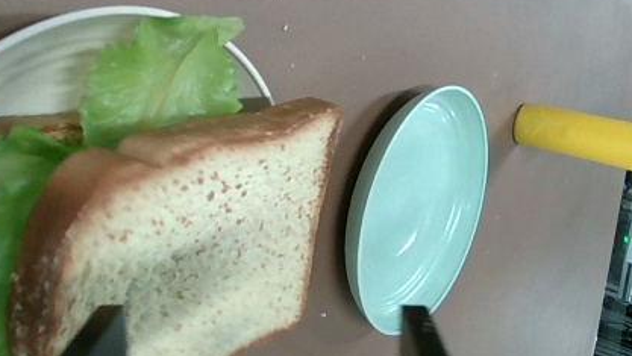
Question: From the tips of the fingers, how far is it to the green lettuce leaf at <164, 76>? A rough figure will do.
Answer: 0.12 m.

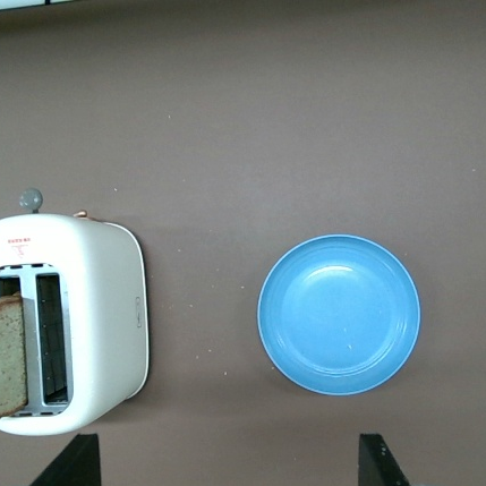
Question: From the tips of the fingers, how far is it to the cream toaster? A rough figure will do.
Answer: 0.32 m.

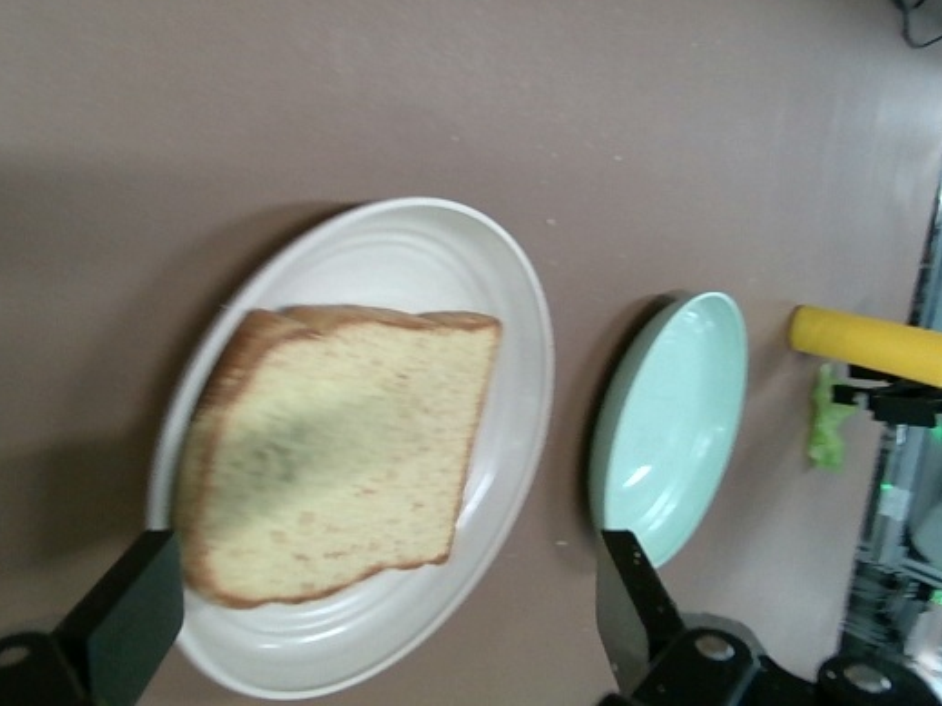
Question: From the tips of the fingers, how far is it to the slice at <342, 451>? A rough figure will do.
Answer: 0.11 m.

